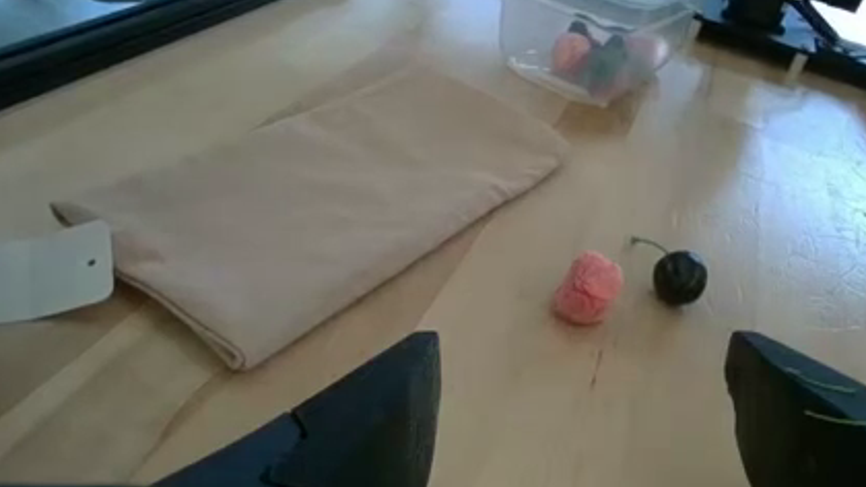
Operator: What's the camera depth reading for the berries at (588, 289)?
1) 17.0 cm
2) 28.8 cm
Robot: 2
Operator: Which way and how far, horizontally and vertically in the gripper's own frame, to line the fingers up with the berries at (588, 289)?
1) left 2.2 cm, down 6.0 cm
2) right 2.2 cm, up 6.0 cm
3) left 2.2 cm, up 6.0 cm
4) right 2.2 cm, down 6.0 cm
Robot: 4
